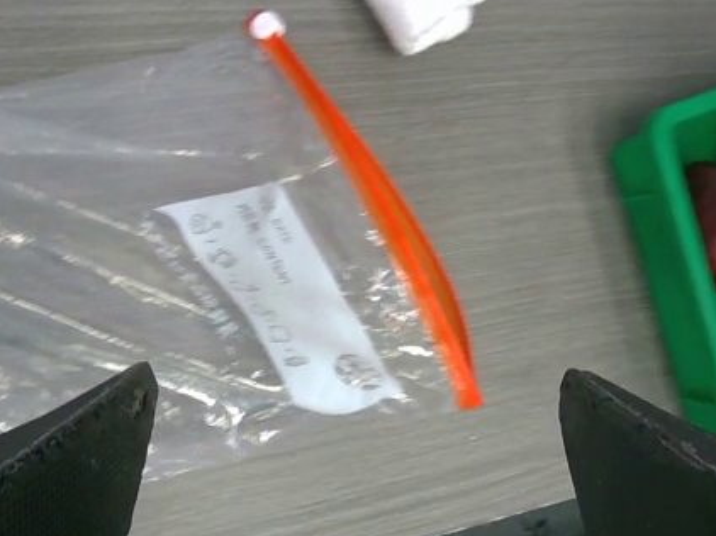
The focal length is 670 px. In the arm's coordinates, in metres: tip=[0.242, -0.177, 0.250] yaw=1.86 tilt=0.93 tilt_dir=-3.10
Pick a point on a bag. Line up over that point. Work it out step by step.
Bag: pixel (56, 248)
Spot straight below the gripper: (234, 335)
Offset right in the image ≈ -0.091 m
Offset up in the image ≈ 0.047 m
Image right, in the arm's axes = (cos(yaw), sin(yaw)) = (cos(1.86), sin(1.86)) = (-0.285, 0.958)
Image up, in the arm's axes = (-sin(yaw), cos(yaw)) = (-0.958, -0.285)
Move = offset right × image right + offset up × image up = -0.091 × (-0.285, 0.958) + 0.047 × (-0.958, -0.285) = (-0.019, -0.101) m
Goal = tip + move = (0.242, -0.177) + (-0.019, -0.101) = (0.223, -0.278) m
Distance to move = √((-0.019)² + (-0.101)²) = 0.103 m
Lined up before moving (within 0.02 m)? 0.103 ≥ 0.02, so no
